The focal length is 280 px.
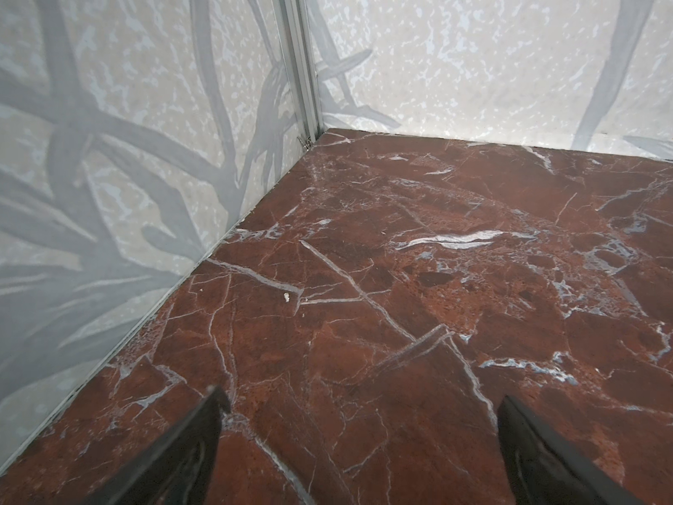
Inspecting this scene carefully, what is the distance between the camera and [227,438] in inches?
6.76

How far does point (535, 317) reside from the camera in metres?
0.191

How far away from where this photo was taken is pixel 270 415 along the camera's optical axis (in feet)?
0.579

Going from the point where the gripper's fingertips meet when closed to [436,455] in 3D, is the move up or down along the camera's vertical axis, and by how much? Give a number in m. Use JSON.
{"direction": "down", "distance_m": 0.052}

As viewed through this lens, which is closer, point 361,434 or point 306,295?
point 361,434

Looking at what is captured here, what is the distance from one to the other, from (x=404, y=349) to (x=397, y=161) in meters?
0.240

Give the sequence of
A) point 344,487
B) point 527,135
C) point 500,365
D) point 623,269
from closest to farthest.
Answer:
point 344,487
point 500,365
point 623,269
point 527,135

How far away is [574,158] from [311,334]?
351 mm

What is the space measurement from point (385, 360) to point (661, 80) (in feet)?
1.362

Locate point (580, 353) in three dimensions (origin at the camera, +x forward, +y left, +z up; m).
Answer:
(0.170, -0.158, -0.061)

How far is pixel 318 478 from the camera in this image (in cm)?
15.2

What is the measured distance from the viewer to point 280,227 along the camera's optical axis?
0.298 metres

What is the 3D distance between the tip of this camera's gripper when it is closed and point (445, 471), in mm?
90

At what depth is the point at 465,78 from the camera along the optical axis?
359mm

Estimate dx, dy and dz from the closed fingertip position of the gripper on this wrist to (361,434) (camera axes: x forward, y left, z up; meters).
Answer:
(0.067, -0.007, -0.047)

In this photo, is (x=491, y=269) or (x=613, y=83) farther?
(x=613, y=83)

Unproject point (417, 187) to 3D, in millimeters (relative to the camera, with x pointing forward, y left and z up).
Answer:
(314, -93, 69)

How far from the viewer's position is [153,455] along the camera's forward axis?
0.075m

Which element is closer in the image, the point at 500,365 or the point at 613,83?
the point at 500,365

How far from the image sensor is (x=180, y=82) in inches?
11.47

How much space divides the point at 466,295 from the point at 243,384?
0.170m

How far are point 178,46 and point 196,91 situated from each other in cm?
3.6

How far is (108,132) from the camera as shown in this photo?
9.79 inches

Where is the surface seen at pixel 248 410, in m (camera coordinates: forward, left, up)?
(0.181, 0.053, -0.091)

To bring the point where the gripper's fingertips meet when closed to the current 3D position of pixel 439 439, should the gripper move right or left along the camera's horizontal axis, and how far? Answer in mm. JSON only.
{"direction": "right", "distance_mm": 51}

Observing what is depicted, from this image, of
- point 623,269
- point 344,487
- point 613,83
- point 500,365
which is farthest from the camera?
point 613,83

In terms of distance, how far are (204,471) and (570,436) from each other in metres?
0.178
